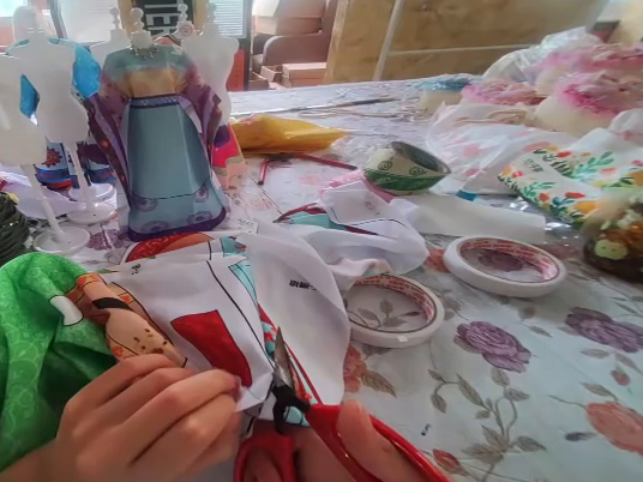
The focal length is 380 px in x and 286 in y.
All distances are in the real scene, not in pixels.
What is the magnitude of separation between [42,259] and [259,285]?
0.542ft

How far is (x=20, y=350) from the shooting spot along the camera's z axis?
0.573ft

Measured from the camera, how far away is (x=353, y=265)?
347 mm

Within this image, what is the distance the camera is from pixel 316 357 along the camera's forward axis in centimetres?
28.1

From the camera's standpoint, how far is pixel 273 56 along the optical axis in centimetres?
341.6

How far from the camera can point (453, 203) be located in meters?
0.496

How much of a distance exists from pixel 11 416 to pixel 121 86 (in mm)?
317

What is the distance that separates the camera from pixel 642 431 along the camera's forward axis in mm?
297

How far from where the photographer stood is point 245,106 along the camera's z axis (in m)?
0.936

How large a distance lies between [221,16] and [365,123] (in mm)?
2861

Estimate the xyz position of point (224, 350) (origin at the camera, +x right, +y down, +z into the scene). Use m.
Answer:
(-0.054, 0.081, 0.207)

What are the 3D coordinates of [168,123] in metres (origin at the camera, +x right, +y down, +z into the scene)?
(-0.130, -0.136, 0.309)

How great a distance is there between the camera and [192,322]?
22.1 centimetres

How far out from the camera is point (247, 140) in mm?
633

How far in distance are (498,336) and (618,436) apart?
9.1cm

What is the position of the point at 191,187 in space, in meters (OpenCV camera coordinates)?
(-0.129, -0.071, 0.364)

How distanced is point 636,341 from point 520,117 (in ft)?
1.663

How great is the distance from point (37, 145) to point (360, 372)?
14.34 inches

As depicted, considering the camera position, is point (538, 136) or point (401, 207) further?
point (538, 136)
